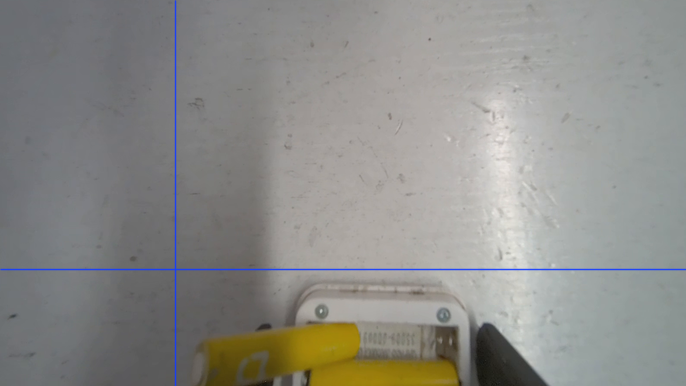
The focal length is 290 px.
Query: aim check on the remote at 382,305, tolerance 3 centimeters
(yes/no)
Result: yes
